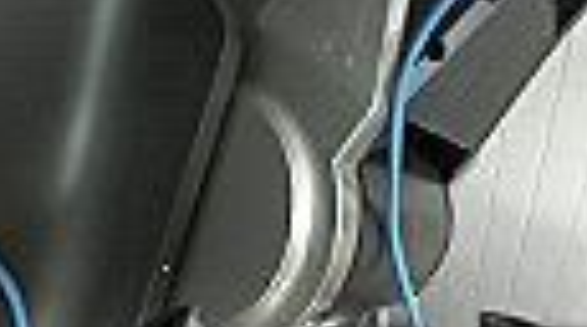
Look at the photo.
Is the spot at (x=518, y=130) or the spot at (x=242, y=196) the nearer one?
spot at (x=242, y=196)
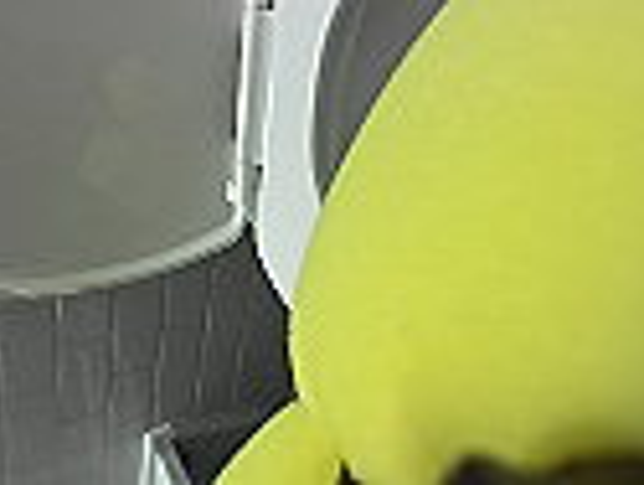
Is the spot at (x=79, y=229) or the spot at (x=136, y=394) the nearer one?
spot at (x=79, y=229)
